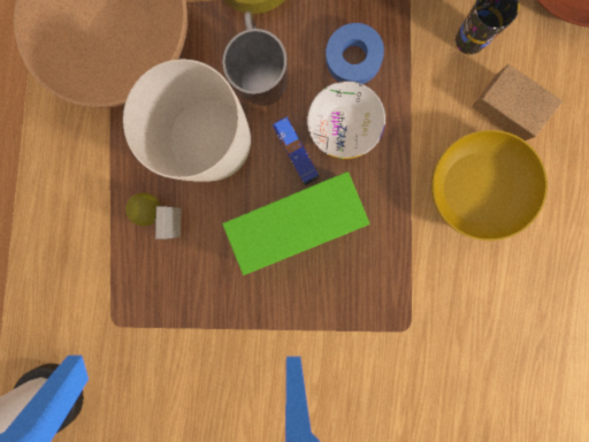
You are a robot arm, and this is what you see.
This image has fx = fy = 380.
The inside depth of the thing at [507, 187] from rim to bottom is 3.1 cm.
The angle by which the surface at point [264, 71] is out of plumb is 90 degrees.
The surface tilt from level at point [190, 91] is 84 degrees.
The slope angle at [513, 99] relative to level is 0 degrees.
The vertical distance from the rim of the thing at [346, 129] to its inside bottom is 2.2 cm.
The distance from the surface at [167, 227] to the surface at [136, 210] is 4.5 cm.
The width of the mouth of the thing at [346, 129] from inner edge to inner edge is 9.1 cm.
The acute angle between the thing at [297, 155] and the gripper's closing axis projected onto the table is 61 degrees.
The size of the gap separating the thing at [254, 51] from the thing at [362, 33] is 5.2 cm.
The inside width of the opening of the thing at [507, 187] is 12.5 cm.
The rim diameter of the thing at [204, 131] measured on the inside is 12.1 cm.
